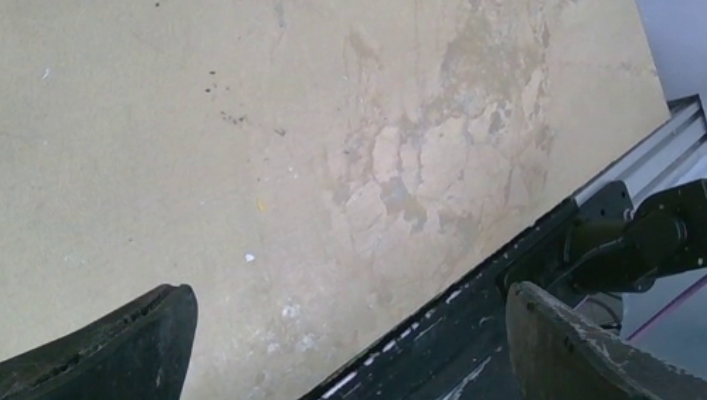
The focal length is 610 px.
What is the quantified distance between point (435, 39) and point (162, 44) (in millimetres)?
220

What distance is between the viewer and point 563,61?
1.885 ft

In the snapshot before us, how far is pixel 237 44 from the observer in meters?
0.391

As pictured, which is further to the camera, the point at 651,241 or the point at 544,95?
the point at 544,95

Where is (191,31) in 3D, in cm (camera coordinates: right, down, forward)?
(-9.8, -10.2, 37.5)

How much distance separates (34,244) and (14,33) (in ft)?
0.362

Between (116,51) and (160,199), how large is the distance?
0.087 m

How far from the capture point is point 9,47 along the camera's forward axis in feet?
1.050

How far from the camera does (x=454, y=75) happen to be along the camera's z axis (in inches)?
19.43

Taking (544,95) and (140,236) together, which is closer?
(140,236)

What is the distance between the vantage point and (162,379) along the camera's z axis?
12.6cm

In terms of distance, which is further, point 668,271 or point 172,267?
point 668,271

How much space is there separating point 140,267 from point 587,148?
0.430m

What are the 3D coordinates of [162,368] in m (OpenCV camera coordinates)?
(-0.039, 0.034, 0.126)

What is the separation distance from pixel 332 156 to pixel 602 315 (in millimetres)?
313

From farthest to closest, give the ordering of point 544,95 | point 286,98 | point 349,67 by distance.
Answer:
1. point 544,95
2. point 349,67
3. point 286,98

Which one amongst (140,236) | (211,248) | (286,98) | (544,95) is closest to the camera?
(140,236)

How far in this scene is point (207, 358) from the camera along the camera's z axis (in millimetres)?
366

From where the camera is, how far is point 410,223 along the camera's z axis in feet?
1.500

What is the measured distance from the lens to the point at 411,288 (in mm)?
454

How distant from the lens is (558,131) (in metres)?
0.563

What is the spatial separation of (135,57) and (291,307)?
0.179m

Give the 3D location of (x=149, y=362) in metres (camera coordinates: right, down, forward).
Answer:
(-0.039, 0.031, 0.119)
